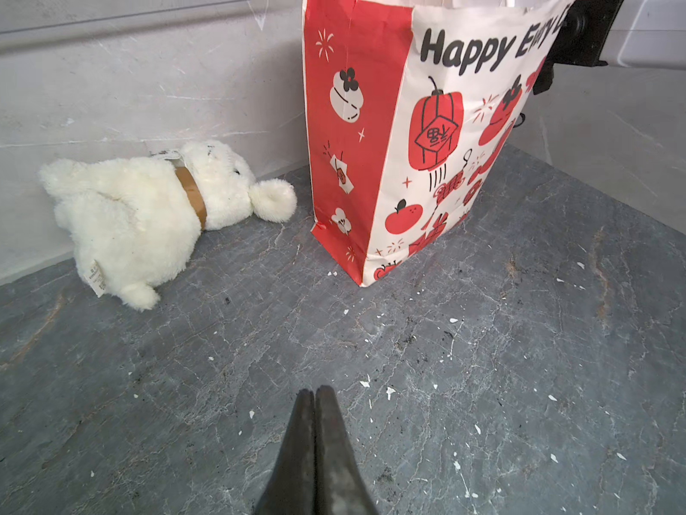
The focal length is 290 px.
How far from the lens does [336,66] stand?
0.230 meters

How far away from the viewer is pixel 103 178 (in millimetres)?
278

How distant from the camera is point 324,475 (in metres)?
0.066

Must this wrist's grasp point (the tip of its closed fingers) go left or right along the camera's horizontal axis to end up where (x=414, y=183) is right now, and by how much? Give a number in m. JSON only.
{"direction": "right", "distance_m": 0.074}

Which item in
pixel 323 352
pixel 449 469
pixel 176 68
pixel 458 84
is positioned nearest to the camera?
pixel 458 84

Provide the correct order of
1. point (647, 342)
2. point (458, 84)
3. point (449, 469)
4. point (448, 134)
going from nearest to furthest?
point (458, 84) → point (448, 134) → point (449, 469) → point (647, 342)

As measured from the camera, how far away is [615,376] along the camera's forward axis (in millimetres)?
327

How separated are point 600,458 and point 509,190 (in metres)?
0.354

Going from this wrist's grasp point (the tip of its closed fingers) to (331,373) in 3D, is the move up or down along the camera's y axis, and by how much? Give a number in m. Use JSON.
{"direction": "down", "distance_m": 0.063}

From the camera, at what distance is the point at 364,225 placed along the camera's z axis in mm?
312

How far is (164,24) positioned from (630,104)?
0.694 m

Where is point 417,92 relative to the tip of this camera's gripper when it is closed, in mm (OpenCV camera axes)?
(62, -156, 110)

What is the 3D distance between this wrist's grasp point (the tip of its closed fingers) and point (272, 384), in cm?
21.2

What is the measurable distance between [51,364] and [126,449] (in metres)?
0.128

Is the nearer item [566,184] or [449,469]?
[449,469]

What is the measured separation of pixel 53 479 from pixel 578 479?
437 mm

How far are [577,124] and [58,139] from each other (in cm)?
80.4

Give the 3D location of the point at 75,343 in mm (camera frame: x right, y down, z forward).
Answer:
(-289, 87, 288)

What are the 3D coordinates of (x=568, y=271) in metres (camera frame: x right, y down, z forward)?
(0.291, 0.016, 0.407)

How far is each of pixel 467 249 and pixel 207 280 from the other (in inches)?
13.78

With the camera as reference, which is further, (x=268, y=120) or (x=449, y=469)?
(x=268, y=120)

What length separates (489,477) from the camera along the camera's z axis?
0.861 ft

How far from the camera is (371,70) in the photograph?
0.210m

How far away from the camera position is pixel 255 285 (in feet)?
1.154

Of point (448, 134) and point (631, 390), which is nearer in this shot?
point (448, 134)

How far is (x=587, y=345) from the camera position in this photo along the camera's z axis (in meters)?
0.344

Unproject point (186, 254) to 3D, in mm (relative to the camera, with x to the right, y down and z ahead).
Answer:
(-192, -4, 334)
